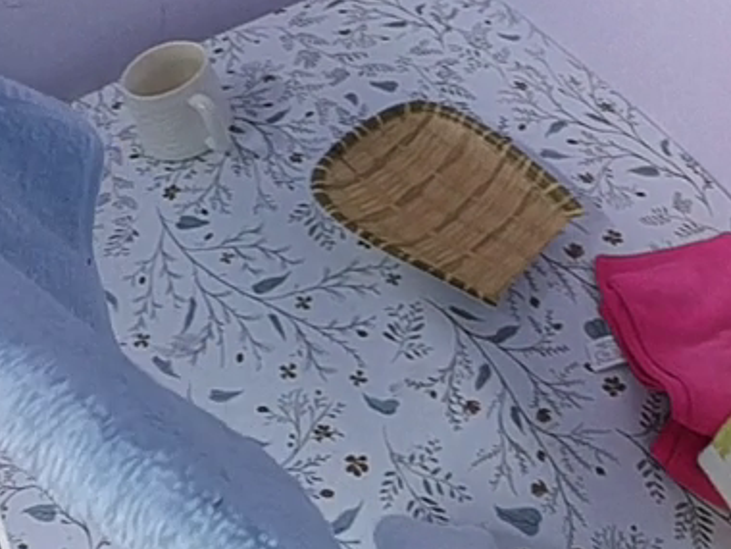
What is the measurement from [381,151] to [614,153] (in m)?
0.225

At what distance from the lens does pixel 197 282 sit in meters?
0.555

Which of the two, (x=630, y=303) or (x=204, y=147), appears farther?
(x=204, y=147)

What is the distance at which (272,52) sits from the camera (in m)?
0.735

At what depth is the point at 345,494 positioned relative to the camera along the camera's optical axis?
0.438m

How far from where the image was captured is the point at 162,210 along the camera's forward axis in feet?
1.996

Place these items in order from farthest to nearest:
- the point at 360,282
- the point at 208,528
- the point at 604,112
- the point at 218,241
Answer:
1. the point at 604,112
2. the point at 218,241
3. the point at 360,282
4. the point at 208,528

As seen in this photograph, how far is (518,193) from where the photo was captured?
54.8 cm

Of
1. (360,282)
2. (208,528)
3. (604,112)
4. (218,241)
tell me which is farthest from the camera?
(604,112)

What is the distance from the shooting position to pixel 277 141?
2.117ft

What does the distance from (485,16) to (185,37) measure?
1.273ft

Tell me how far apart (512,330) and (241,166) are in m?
0.308

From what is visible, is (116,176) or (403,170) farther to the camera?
(116,176)

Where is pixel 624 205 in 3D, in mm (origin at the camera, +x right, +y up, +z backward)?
(233, 65, -562)

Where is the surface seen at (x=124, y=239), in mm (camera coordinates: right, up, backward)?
(-228, 35, -592)

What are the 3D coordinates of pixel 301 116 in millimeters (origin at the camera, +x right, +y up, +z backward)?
(-66, 163, -665)

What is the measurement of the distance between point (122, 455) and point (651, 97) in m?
0.646

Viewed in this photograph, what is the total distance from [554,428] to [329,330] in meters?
0.189

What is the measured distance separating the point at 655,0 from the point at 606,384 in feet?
1.169

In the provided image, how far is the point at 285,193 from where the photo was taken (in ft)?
1.979

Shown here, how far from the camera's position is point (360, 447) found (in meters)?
0.457

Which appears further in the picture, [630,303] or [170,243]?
[170,243]

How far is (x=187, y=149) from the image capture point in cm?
63.2
